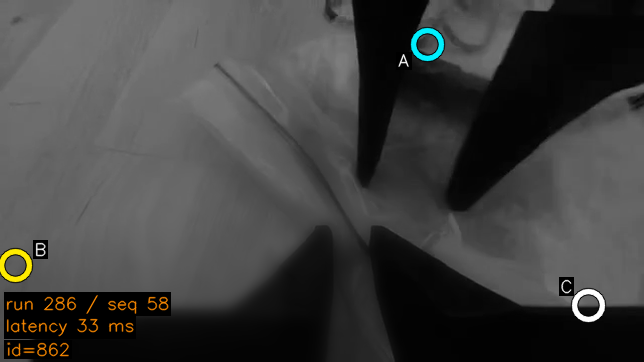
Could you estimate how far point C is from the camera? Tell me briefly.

Depth: 0.115 meters.

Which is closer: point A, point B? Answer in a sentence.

Point B is closest.

